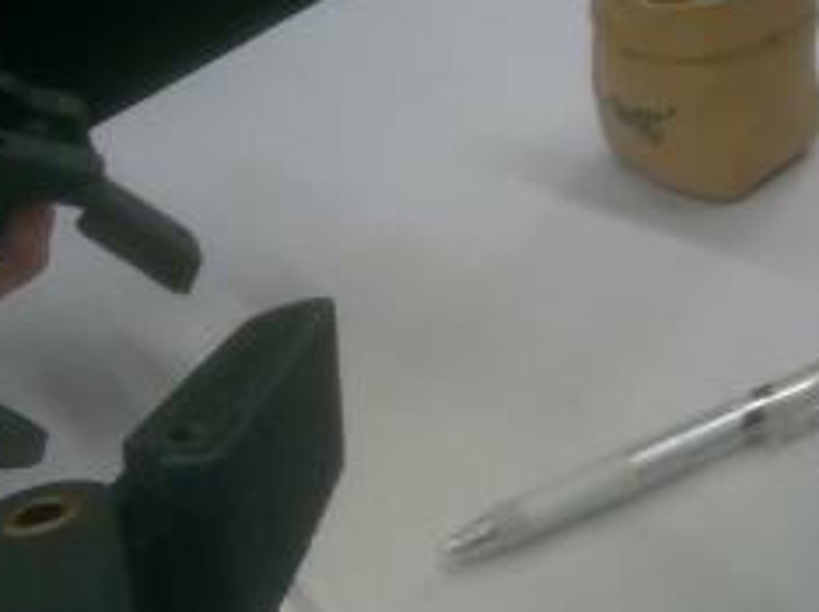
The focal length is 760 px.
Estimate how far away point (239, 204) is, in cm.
37.0
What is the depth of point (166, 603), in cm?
6.8
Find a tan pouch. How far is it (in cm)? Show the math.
Position in the image: (705, 64)
Edge pixels: (592, 63), (813, 58)
Apparent size = √((813 - 592)² + (63 - 58)²) = 221 px
Physical size ≈ 7.6 cm
Distance from the camera = focal length × physical size / apparent size = 760 × 7.6 / 221 = 26.1 cm
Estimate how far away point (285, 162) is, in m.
0.39
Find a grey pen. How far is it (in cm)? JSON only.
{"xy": [785, 407], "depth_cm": 20.0}
